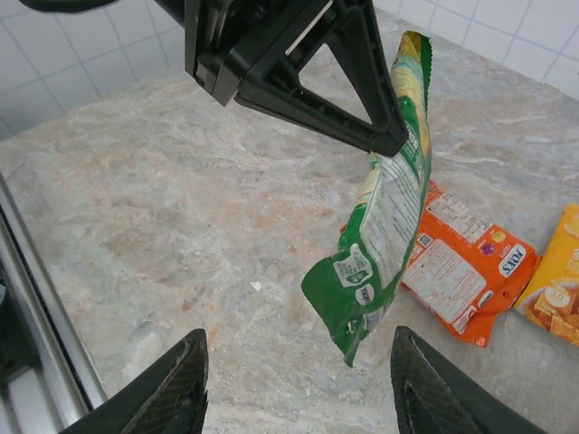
Find the real distance, not the image one, between the marble table located at [181, 226] and the green snack packet located at [384, 226]. Measure in centimetres. 30.4 centimetres.
Tell me whether the marble table located at [181, 226] is closer to the camera than the orange packet located at [457, 267]. No.
which is deeper the green snack packet located at [384, 226] or the spot at pixel [314, 211] The spot at pixel [314, 211].
depth check: the spot at pixel [244, 322] vs the spot at pixel [548, 61], which is farther The spot at pixel [548, 61].
